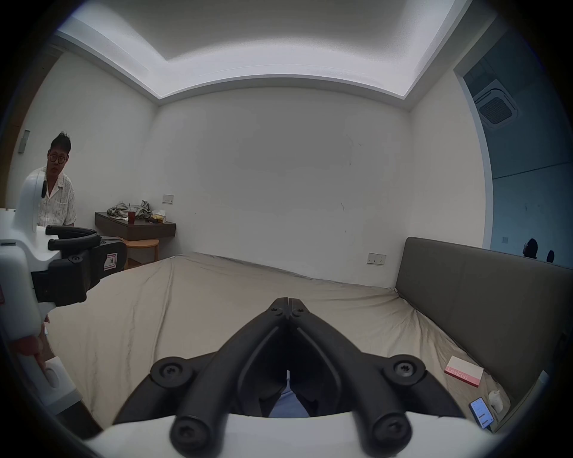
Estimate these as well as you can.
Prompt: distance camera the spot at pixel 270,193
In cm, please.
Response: ~146.0 centimetres.

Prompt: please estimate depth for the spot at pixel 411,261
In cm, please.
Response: ~113.9 centimetres.

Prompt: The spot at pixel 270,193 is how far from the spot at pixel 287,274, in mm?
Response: ~721 millimetres.

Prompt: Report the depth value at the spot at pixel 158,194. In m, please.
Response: ~1.621 metres.

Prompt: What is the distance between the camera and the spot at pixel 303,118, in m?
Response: ~1.395 metres.

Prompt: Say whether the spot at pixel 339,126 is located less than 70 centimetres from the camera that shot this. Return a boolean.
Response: False

